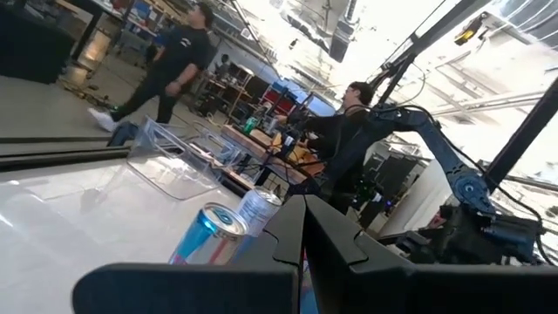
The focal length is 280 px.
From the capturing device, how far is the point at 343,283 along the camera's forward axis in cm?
6.2

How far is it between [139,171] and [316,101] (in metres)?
3.79

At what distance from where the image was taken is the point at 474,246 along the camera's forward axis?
0.48 metres

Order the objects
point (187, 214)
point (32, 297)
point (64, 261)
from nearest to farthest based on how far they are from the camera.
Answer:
point (32, 297), point (64, 261), point (187, 214)

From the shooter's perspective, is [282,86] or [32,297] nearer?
[32,297]

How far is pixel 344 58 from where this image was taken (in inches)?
158.95

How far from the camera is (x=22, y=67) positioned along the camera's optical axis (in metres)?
2.81

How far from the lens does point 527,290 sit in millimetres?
35

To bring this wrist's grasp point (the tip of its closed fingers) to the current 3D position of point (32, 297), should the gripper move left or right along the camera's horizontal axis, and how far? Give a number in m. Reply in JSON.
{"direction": "left", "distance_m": 0.219}

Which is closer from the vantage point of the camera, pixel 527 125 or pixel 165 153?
pixel 165 153

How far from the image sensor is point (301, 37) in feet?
13.43

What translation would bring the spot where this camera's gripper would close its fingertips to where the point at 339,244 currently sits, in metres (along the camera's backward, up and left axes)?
(0.043, -0.001, -0.004)

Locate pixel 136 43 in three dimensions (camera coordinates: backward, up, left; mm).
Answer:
(-3894, 1619, 2011)

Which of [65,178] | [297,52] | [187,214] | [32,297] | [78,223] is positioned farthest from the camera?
[297,52]

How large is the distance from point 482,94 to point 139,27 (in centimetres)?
444.3

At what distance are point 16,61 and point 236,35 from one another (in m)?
2.58

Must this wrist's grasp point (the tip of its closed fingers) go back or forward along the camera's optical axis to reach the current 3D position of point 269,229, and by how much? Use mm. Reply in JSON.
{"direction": "back", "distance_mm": 36}

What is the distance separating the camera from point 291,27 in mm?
4088

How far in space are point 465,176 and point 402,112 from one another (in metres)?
0.21

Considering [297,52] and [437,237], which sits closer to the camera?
[437,237]

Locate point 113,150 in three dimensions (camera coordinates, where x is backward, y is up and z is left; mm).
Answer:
(-533, 17, 318)

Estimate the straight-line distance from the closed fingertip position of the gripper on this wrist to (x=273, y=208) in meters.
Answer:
0.36

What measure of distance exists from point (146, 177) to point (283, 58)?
3929 mm

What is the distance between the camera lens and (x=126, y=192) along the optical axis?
1.484 ft

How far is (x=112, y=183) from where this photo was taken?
0.45 metres

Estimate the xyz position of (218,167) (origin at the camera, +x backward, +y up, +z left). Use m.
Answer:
(-0.767, -0.022, 0.170)

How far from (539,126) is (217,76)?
4.09 m
